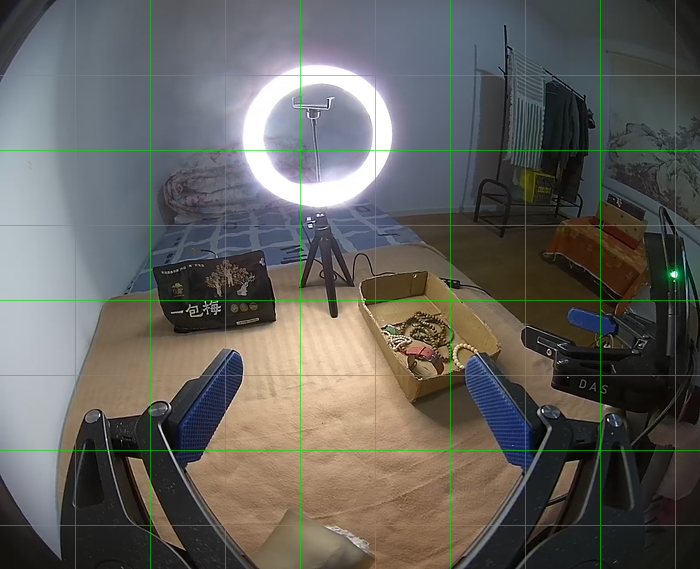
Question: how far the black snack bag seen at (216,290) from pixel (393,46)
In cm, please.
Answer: Approximately 188.2cm.

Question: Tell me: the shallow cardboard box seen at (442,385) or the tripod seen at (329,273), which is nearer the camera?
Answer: The shallow cardboard box, by the look of it.

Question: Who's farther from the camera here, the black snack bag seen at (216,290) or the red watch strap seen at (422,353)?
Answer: the black snack bag

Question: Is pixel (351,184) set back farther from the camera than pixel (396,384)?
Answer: Yes.

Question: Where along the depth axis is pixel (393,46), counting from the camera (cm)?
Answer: 131.5cm from the camera.

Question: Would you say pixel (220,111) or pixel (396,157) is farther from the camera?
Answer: Pixel (396,157), it's more distant.

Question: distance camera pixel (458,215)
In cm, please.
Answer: That's 213.7cm.

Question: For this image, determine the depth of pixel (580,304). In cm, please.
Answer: It's roughly 105.9cm from the lens.

